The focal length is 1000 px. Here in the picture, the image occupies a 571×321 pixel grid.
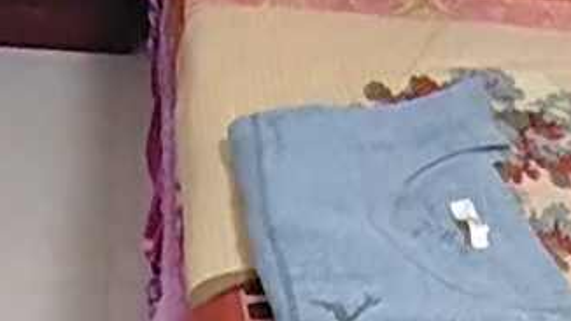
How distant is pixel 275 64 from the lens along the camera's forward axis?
3.485 feet

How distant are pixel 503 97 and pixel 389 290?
41.3 centimetres

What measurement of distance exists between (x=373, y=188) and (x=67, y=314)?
101.6cm

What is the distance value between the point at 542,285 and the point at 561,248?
115 millimetres

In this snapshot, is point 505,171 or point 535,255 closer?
point 535,255

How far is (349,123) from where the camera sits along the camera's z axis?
87.3cm

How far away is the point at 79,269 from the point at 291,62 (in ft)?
2.435

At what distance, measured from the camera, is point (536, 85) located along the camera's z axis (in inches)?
41.66

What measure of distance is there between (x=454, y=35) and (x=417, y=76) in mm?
112

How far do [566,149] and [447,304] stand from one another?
33.4cm

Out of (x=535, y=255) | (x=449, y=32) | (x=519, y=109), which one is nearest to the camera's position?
(x=535, y=255)

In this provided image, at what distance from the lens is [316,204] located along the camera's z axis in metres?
0.770

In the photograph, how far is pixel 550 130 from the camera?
0.966m

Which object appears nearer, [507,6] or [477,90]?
[477,90]

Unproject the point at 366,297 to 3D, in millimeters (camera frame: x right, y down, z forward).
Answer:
(54, 91, 667)

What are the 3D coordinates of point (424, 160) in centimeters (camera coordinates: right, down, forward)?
(11.5, 0.0, 82.6)

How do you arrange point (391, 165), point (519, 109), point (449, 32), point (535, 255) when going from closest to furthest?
point (535, 255)
point (391, 165)
point (519, 109)
point (449, 32)

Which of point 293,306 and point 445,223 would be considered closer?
point 293,306

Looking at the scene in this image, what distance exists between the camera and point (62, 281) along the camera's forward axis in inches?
65.37

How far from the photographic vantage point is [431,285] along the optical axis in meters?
0.688

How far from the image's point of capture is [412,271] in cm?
70.0

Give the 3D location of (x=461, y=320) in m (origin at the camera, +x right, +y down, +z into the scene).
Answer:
(0.116, 0.105, 0.657)

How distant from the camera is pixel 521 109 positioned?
993 mm
